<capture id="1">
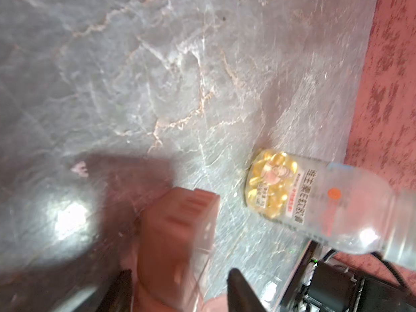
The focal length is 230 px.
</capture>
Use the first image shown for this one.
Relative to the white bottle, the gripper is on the left.
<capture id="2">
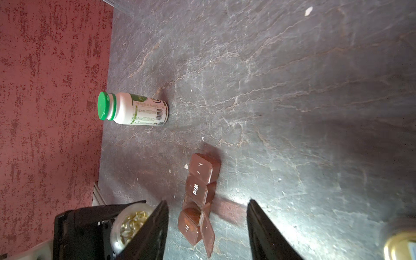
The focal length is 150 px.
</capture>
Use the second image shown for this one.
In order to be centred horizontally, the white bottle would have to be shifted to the right.
